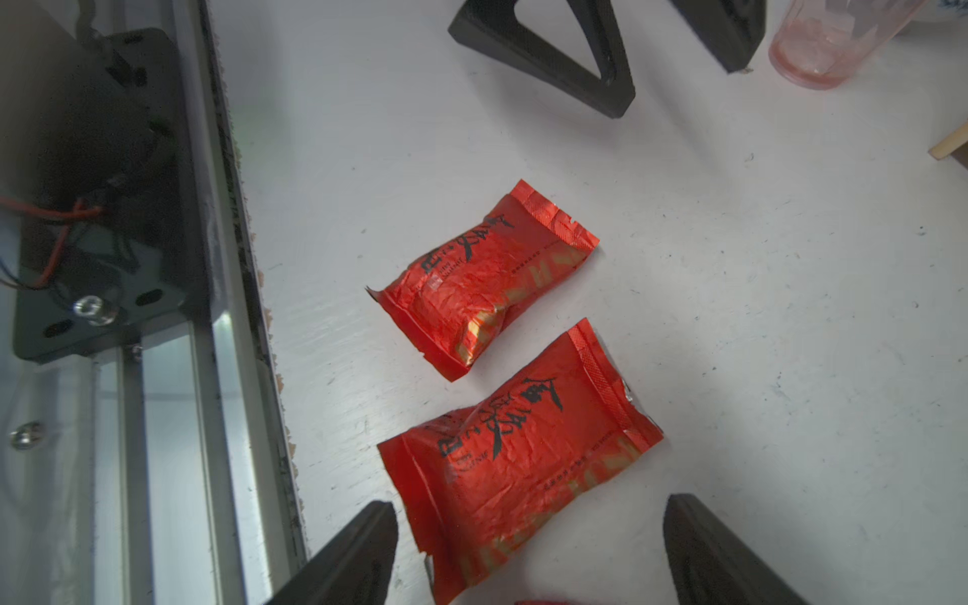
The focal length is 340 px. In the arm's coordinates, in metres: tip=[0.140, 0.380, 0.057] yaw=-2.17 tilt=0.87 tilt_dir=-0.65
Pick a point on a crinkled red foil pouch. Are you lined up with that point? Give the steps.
Crinkled red foil pouch: pixel (472, 284)
Going straight down, the gripper lands at: (502, 501)
Error right in the picture ≈ -0.014 m
Error up in the picture ≈ 0.077 m
Picture right, in the arm's axes = (cos(yaw), sin(yaw)) = (cos(-2.17), sin(-2.17)) = (-0.564, -0.826)
Picture up, in the arm's axes = (-sin(yaw), cos(yaw)) = (0.826, -0.564)
Move = error right × picture right + error up × picture up = -0.014 × (-0.564, -0.826) + 0.077 × (0.826, -0.564) = (0.071, -0.032) m
Target = tip + move = (0.140, 0.380) + (0.071, -0.032) = (0.211, 0.348) m
Length of the move = √(0.071² + (-0.032)²) = 0.078 m
Lined up (within 0.02 m)? 0.078 ≥ 0.02, so no
